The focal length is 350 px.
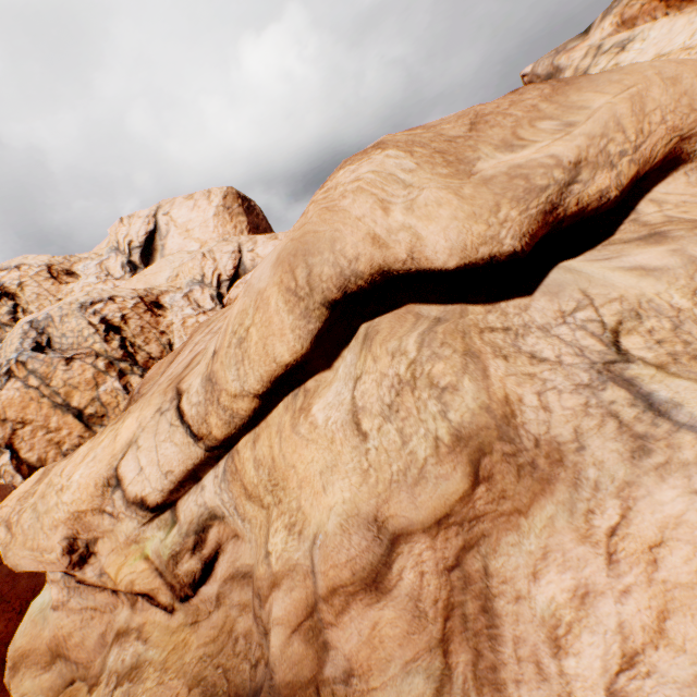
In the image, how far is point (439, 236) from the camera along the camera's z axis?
5957 millimetres

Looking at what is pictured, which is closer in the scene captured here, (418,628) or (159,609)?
(418,628)

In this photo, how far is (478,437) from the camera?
576 centimetres

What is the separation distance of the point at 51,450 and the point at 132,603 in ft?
99.8

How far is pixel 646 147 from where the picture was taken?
593 centimetres

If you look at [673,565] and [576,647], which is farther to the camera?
[576,647]

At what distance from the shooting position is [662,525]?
387 cm

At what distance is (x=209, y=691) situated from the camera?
763 centimetres

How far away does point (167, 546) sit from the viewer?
7.79m

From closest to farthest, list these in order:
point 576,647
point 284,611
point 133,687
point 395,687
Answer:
point 576,647, point 395,687, point 284,611, point 133,687

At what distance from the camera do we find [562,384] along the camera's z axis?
5672 mm

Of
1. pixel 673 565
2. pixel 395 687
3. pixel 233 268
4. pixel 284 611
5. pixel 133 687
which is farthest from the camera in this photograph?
pixel 233 268

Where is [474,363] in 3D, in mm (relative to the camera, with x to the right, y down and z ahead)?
(2143, 250, 5938)

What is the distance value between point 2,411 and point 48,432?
3.82 metres

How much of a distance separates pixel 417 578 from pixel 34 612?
38.1 ft

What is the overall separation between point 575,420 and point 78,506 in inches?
416

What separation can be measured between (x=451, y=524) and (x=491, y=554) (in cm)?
71

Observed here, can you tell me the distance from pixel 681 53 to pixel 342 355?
997 inches

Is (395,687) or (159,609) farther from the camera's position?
(159,609)

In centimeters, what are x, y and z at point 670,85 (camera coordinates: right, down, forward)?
(568, -464, 615)

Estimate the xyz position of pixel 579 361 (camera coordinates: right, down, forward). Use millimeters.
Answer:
(3834, 207, 5773)

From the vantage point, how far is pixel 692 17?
19484 mm

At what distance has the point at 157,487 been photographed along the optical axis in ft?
26.1
